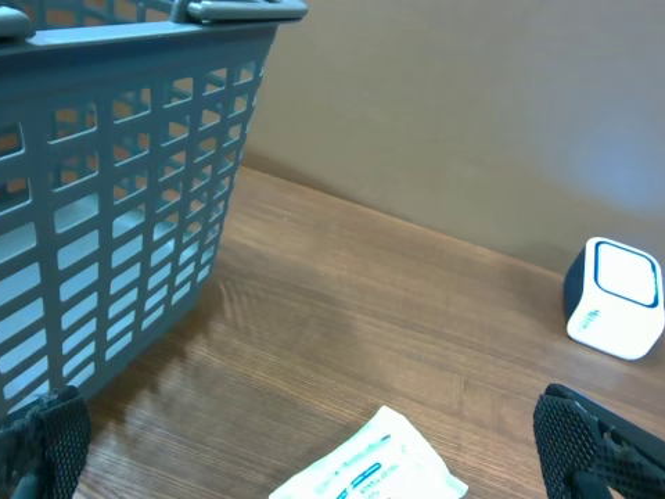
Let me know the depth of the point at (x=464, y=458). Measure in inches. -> 14.7 in
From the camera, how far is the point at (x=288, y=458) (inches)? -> 13.3 in
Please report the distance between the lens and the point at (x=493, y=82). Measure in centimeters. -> 56.6 cm
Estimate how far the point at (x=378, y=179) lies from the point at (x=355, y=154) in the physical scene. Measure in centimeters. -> 5.1 cm
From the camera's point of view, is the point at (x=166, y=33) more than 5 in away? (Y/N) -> Y
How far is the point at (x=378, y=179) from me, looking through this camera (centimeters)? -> 67.4 cm
